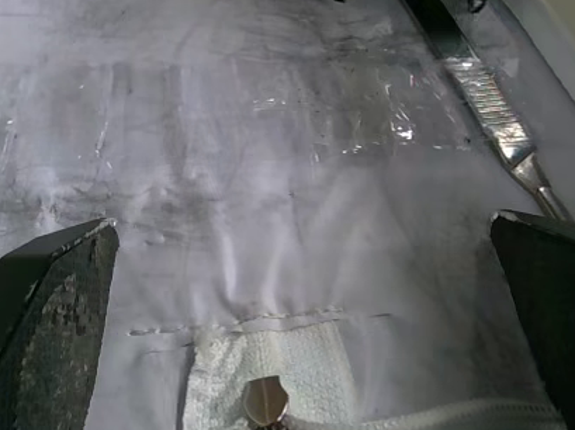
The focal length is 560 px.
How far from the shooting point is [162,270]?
0.325 ft

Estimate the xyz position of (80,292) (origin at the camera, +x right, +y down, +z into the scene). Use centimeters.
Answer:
(-2.9, 1.1, 7.7)

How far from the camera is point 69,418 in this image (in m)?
0.072

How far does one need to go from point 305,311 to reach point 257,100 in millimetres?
51

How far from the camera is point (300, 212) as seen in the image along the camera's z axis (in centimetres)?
10.7

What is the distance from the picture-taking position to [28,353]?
2.47 inches

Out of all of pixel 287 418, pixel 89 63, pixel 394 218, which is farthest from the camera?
pixel 89 63

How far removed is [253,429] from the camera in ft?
0.271

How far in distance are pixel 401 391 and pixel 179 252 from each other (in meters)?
0.044

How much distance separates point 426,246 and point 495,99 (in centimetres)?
4.7

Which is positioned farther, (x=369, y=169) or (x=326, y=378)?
(x=369, y=169)

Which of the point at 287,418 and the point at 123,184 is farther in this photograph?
the point at 123,184

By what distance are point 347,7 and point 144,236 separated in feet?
0.292

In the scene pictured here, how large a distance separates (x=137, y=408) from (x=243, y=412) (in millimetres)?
17

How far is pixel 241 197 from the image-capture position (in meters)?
0.107

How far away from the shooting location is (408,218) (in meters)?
0.107

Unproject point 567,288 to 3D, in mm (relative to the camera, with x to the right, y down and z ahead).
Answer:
(38, 10, 78)

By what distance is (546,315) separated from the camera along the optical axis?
0.083 meters

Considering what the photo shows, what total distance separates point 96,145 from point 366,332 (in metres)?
0.066

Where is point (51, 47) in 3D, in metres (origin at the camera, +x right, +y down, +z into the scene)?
(-0.059, -0.042, 0.132)

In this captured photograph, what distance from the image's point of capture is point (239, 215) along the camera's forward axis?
0.105 meters

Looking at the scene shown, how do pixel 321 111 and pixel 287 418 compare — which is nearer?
pixel 287 418

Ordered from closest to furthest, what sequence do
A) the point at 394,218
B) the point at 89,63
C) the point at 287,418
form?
the point at 287,418 < the point at 394,218 < the point at 89,63
